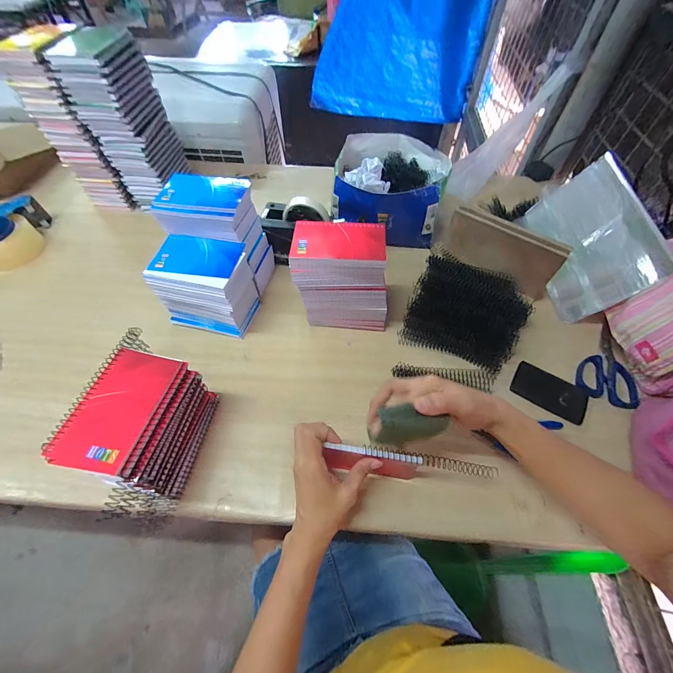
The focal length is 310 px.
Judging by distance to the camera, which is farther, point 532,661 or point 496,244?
point 496,244

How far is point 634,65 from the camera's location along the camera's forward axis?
69.6cm

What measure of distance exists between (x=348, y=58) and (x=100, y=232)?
1583 mm

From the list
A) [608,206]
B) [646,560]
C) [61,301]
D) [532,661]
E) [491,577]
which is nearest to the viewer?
[532,661]

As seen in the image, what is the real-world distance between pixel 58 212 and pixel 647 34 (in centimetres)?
140.3

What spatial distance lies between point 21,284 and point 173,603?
1203 mm

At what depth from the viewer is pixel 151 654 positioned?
42.45 inches

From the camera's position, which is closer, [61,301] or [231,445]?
[231,445]

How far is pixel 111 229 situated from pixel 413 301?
72.7 centimetres

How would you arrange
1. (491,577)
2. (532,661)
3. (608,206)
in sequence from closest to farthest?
(532,661) < (608,206) < (491,577)

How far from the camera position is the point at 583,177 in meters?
0.623

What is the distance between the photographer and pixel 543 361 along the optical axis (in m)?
0.531

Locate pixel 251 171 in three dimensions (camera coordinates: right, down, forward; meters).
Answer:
(-0.235, -0.458, 0.868)

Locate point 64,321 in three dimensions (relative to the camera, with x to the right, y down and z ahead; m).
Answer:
(-0.515, -0.029, 0.592)

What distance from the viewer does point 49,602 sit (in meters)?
1.120

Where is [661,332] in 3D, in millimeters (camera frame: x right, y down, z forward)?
(484, -5, 467)

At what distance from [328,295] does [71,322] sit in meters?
0.495

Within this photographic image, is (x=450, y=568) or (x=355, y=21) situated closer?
(x=450, y=568)

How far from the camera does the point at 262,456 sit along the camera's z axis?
17.21 inches

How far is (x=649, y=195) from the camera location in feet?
2.124

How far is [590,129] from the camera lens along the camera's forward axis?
0.830m

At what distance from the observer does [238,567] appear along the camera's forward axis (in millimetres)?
1240

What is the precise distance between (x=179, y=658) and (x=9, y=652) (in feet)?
1.828
